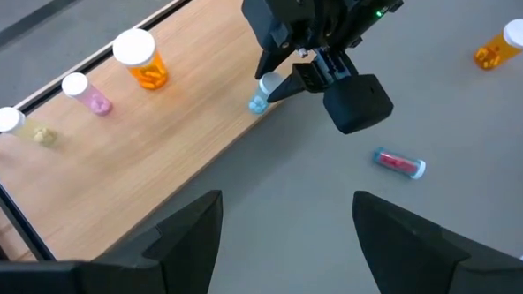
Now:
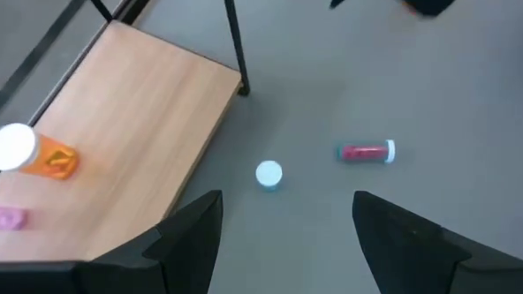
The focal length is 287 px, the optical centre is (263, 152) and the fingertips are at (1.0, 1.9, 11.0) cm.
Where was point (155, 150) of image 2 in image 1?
[231, 95]
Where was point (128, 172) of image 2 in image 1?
[204, 105]
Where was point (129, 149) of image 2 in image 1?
[210, 87]
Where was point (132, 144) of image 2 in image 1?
[214, 83]
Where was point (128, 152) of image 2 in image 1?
[209, 88]
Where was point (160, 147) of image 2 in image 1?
[236, 94]
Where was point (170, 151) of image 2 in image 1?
[244, 101]
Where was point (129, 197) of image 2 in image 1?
[198, 125]
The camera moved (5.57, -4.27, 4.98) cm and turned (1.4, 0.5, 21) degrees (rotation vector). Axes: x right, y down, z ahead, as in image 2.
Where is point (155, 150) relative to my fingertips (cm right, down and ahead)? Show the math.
Match in image 1: (231, 95)
Lens distortion: small
Corrected for the turn = (231, 95) rotated by (-1.4, -0.5, -21) degrees = (212, 118)
Disparity in x = 212 − 155 = 57 px
Pixels from centre = 212 − 263 = -51 px
Depth = (focal length × move right − pixels from centre × move ahead) / disparity = (287 × 5.57 − (-51) × 4.98) / 57 = (1598.59 − (-253.98)) / 57 = 1852.57 / 57 = 32.5 cm
Right of the camera = (x − centre x) × depth / focal length = (155 − 263) × 32.5 / 287 = -12.2 cm
Down from the camera = (y − centre y) × depth / focal length = (150 − 152) × 32.5 / 287 = -0.2 cm
Offset = (right, down, depth) − fingertips = (-12.2, -0.2, 32.5) − (1.0, 1.9, 11.0) = (-13.2, -2.1, 21.5) cm
Is that point where the fingertips would close? no
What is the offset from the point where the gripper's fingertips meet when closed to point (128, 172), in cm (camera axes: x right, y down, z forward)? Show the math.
Match in image 1: (204, 105)
Lens distortion: small
Corrected for the turn = (204, 105) rotated by (-1.4, -0.5, -21) degrees = (190, 137)
Disparity in x = 190 − 128 = 62 px
Pixels from centre = 190 − 263 = -73 px
Depth = (focal length × move right − pixels from centre × move ahead) / disparity = (287 × 5.57 − (-73) × 4.98) / 62 = (1598.59 − (-363.54)) / 62 = 1962.13 / 62 = 31.6 cm
Right of the camera = (x − centre x) × depth / focal length = (128 − 263) × 31.6 / 287 = -14.9 cm
Down from the camera = (y − centre y) × depth / focal length = (172 − 152) × 31.6 / 287 = 2.2 cm
Offset = (right, down, depth) − fingertips = (-14.9, 2.2, 31.6) − (1.0, 1.9, 11.0) = (-15.9, 0.3, 20.6) cm
Is that point where the fingertips would close? no
